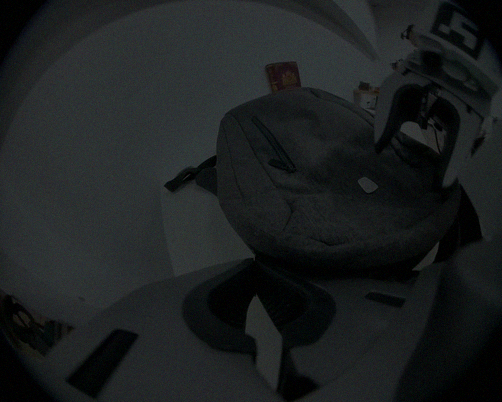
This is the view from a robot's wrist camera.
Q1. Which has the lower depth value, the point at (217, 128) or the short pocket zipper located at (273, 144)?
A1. The short pocket zipper located at (273, 144)

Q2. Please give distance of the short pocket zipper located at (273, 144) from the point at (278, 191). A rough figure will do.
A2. 87 mm

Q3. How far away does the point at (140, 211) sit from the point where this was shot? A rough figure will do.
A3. 380 mm

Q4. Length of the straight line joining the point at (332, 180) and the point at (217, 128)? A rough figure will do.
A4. 447 mm

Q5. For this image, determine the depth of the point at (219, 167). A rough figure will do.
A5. 177 mm

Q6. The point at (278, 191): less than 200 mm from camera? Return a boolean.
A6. True

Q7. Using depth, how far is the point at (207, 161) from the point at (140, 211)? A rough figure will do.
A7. 341 mm

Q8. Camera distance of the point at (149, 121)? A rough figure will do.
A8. 280 mm

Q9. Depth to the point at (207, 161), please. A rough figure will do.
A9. 321 mm

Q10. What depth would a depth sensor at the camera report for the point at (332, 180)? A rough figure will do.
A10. 130 mm

